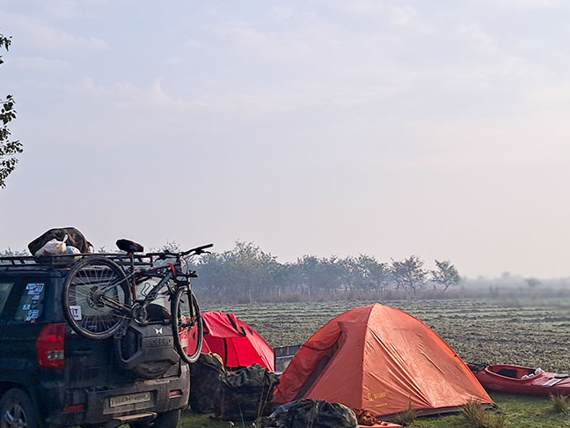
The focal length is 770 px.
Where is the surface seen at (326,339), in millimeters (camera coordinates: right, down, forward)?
(633, 1900, 11635)

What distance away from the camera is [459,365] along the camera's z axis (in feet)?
38.5

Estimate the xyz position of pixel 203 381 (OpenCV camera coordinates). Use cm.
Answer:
(-118, 243, 1113)

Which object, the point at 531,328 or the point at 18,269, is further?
the point at 531,328

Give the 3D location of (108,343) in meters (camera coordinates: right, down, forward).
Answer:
(-1.85, 1.36, 8.02)

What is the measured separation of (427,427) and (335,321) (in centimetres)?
234

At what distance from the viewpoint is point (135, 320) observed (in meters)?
8.15

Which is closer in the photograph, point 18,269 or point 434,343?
point 18,269

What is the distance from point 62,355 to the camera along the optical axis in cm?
768

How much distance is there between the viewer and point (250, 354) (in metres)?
13.2

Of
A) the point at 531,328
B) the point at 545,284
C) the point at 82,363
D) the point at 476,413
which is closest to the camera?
the point at 82,363

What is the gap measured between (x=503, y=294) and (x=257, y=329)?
40.9 ft

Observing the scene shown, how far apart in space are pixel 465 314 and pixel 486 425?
37.8 m

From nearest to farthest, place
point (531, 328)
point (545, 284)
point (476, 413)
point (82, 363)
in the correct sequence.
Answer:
point (82, 363) < point (476, 413) < point (545, 284) < point (531, 328)

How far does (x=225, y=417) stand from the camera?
10744mm

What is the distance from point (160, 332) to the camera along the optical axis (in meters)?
8.35

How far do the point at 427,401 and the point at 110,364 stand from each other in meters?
4.79

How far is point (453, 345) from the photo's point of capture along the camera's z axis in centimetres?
2346

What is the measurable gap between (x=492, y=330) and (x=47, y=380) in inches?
1001

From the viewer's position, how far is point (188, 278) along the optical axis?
8.92 m

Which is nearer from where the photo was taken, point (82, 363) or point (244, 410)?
point (82, 363)

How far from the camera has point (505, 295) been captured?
23.4 meters

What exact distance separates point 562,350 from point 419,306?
36.5 m
